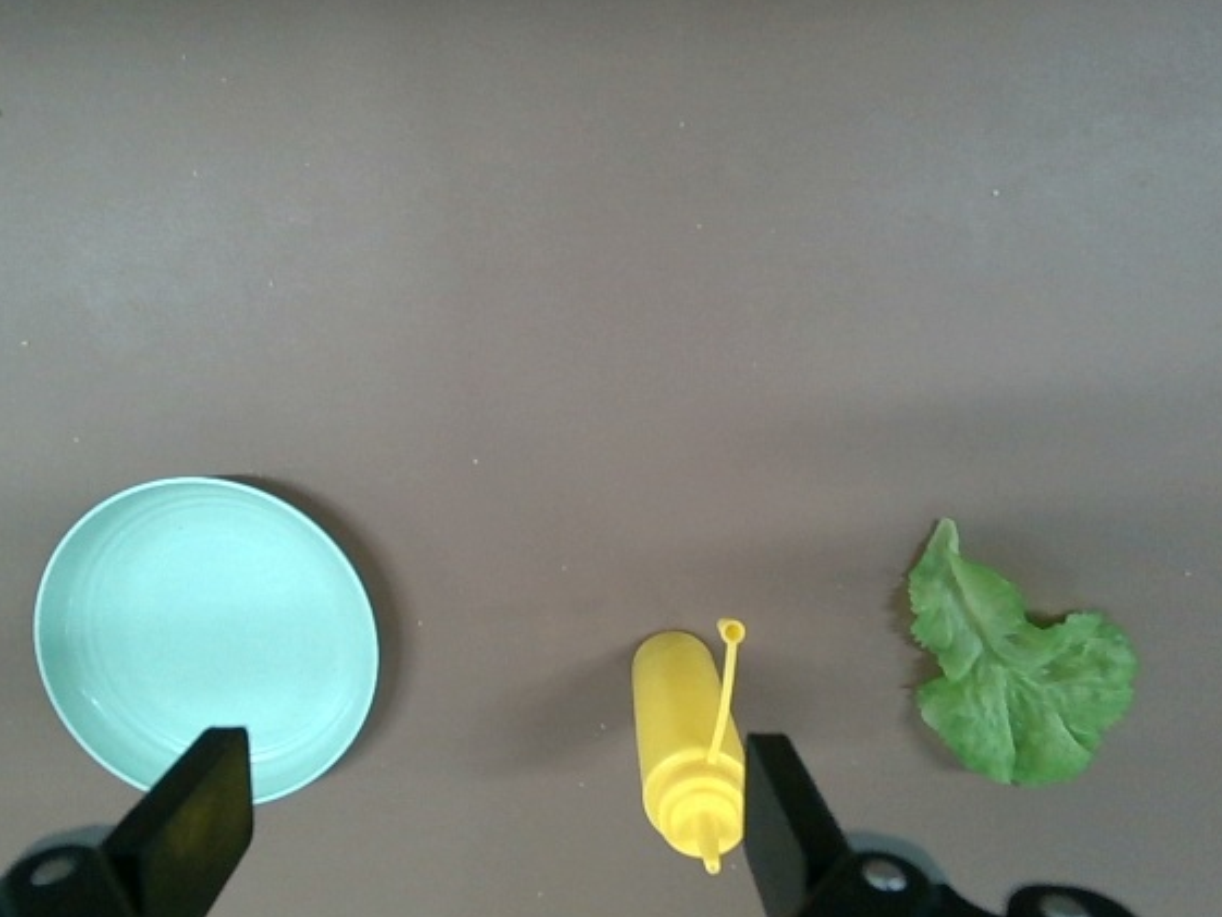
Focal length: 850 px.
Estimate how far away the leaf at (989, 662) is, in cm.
50.3
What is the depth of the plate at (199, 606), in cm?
48.9
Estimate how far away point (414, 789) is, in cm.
51.3
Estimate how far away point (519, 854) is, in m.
0.518
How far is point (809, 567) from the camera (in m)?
0.481
